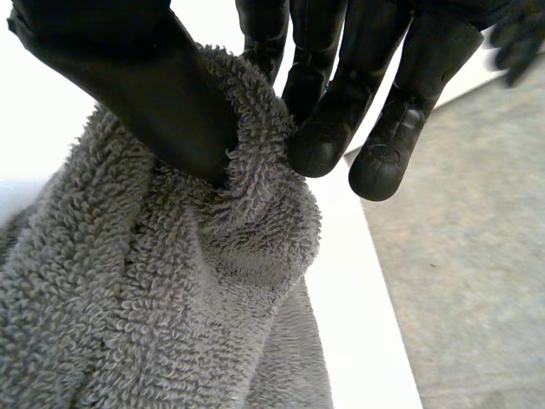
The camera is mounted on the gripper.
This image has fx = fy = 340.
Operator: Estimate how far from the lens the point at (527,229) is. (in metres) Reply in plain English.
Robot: The point at (527,229) is at a depth of 0.590 m.
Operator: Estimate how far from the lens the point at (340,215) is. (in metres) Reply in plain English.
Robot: The point at (340,215) is at a depth of 0.616 m.
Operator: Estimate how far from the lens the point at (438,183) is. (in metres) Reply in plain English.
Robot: The point at (438,183) is at a depth of 0.727 m.
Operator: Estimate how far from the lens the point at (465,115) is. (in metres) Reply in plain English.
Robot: The point at (465,115) is at a depth of 0.760 m.
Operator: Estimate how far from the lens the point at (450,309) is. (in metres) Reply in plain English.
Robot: The point at (450,309) is at a depth of 0.605 m.
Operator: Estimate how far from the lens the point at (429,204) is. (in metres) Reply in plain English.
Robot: The point at (429,204) is at a depth of 0.717 m.
